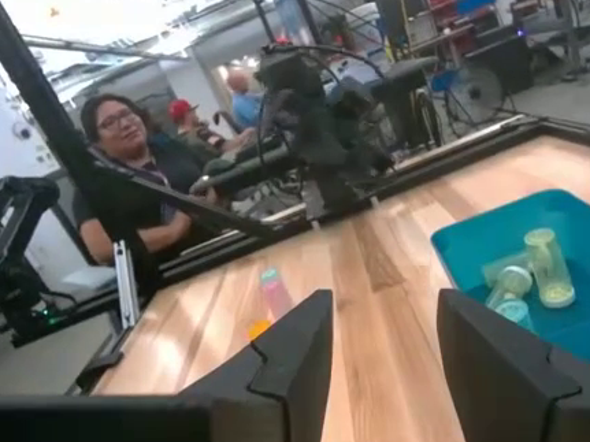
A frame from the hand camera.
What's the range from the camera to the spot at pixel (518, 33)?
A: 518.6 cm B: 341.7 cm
B
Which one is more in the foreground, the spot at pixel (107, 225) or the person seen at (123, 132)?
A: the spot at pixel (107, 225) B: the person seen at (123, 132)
A
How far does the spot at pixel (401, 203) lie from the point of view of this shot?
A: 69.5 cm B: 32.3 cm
A
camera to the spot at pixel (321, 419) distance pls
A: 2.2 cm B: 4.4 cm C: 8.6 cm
C
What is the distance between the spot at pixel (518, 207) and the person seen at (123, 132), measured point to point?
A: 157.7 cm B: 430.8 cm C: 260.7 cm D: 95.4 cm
A
